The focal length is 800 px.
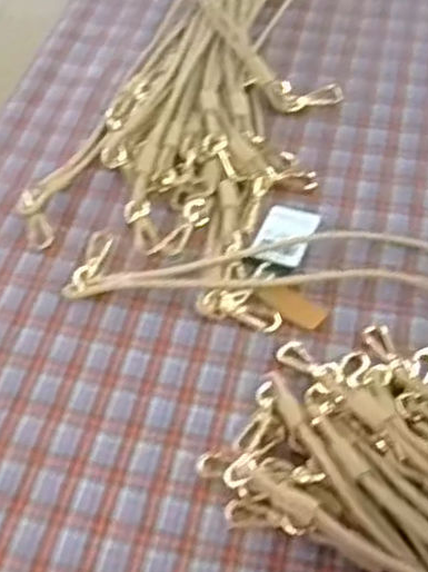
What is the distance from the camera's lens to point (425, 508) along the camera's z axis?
0.344 meters

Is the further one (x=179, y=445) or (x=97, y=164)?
(x=97, y=164)

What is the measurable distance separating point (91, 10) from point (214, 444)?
36.4cm

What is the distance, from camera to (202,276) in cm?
44.1

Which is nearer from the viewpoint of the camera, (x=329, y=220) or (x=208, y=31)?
(x=329, y=220)

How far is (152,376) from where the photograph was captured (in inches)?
16.37

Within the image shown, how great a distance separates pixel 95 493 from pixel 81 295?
0.112m

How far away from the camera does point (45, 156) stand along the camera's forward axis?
515 mm

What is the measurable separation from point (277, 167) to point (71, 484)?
22.2 cm

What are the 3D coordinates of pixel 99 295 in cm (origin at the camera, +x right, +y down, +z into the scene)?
(-6.3, 0.5, 44.6)

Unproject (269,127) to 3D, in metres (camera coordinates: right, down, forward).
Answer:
(0.036, -0.103, 0.513)

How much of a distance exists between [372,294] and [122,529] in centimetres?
17.6

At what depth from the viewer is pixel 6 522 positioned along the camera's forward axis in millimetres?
378

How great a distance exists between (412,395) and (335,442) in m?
0.054

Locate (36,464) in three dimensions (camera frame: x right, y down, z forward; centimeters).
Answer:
(-8.5, 8.5, 39.3)

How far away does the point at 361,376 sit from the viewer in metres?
0.403

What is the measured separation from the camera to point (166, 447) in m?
0.392

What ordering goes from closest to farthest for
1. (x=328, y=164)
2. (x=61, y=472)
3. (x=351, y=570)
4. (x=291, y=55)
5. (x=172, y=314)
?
(x=351, y=570) → (x=61, y=472) → (x=172, y=314) → (x=328, y=164) → (x=291, y=55)

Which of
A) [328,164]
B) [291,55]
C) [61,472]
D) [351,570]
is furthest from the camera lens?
[291,55]

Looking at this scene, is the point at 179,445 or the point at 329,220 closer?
the point at 179,445

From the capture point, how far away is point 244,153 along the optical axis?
48.0cm

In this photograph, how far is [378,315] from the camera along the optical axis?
424mm

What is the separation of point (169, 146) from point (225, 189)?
0.166 ft
